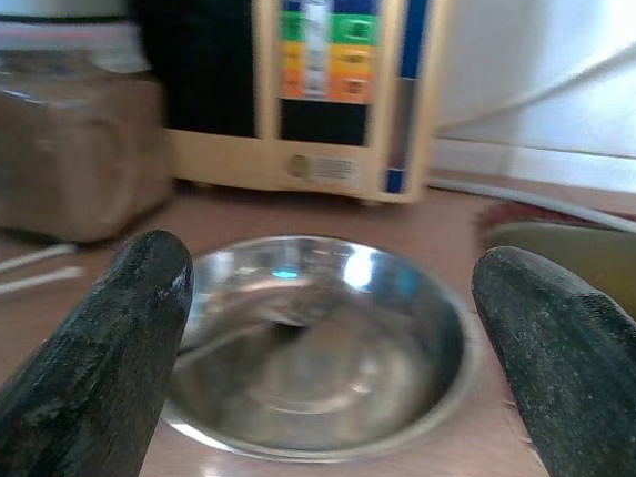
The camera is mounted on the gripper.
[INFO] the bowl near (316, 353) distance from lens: 237 mm
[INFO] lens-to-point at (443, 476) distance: 184 mm
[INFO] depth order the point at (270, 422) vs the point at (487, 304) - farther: The point at (270, 422)
